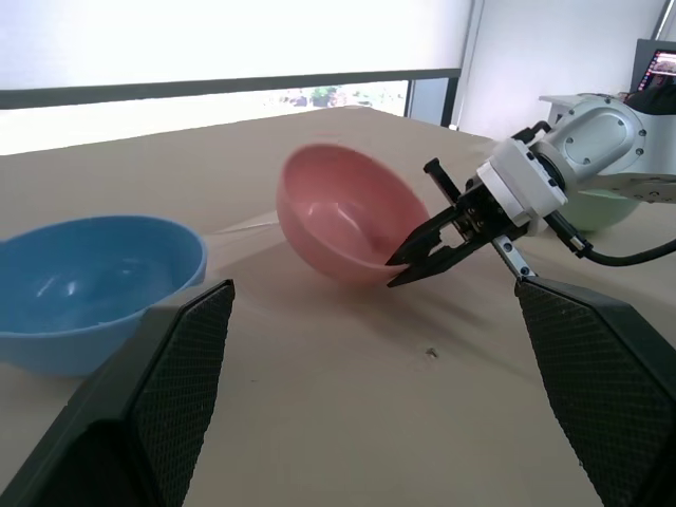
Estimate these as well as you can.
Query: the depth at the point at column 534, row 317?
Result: Roughly 9.5 cm.
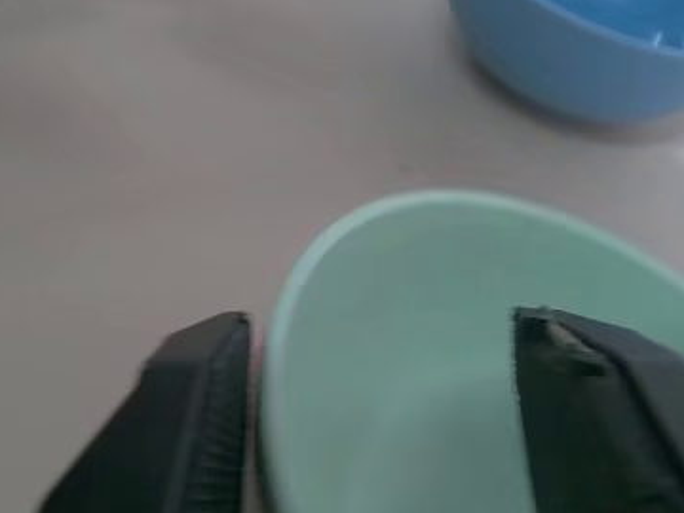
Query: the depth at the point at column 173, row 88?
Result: Roughly 25.3 cm.
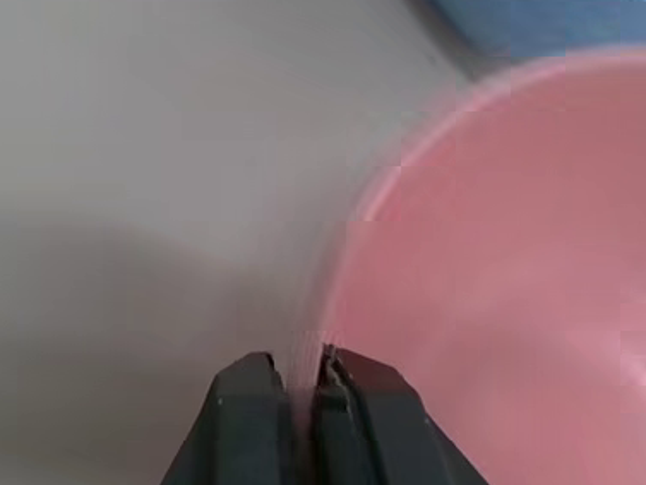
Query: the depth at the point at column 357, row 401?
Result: Roughly 7.5 cm.
